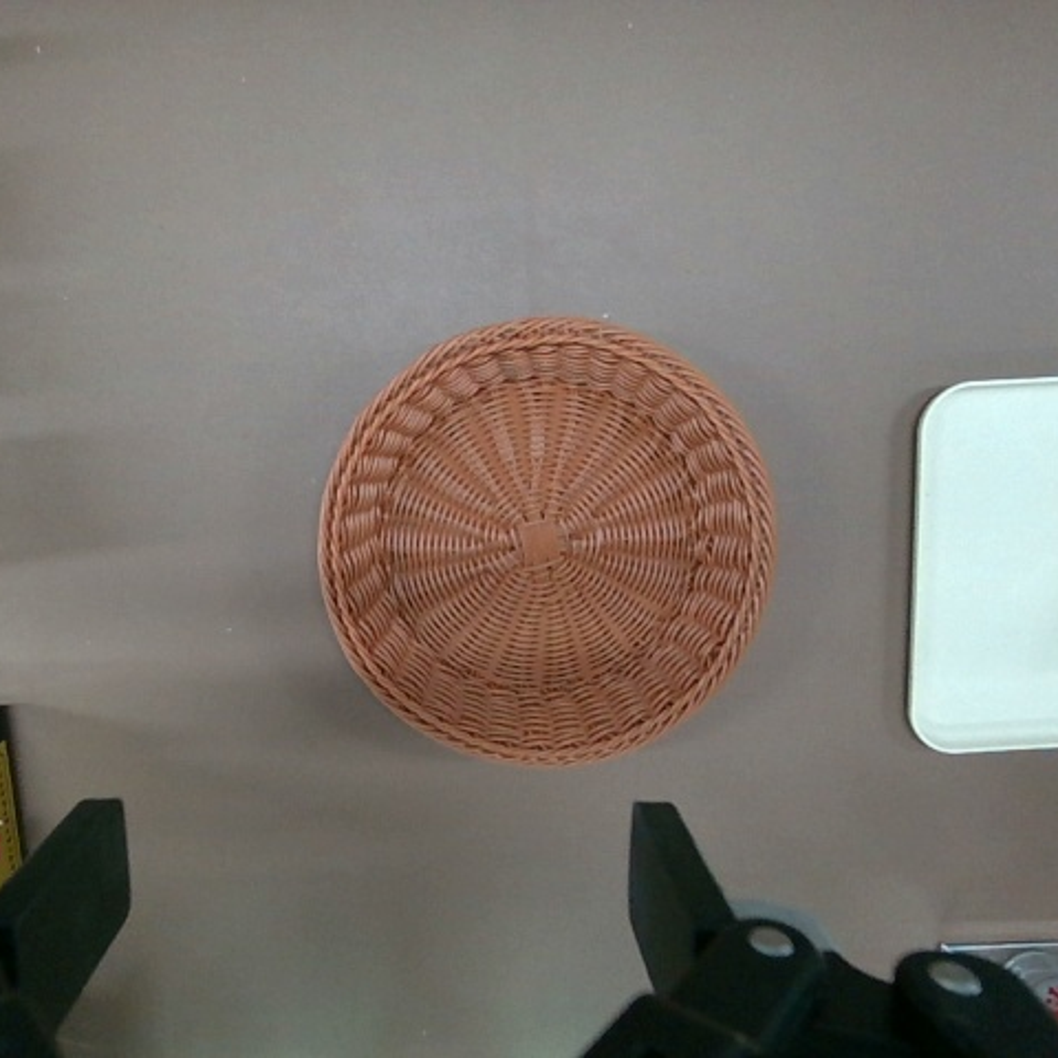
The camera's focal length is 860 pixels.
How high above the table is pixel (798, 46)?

0.000m

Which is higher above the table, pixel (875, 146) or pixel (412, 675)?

pixel (412, 675)

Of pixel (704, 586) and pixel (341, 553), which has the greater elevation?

pixel (341, 553)

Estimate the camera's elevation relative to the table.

0.595m

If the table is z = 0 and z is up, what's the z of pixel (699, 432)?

0.038m

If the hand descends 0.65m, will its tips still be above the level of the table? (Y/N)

N

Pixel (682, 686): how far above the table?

0.039m

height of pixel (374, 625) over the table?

0.035m

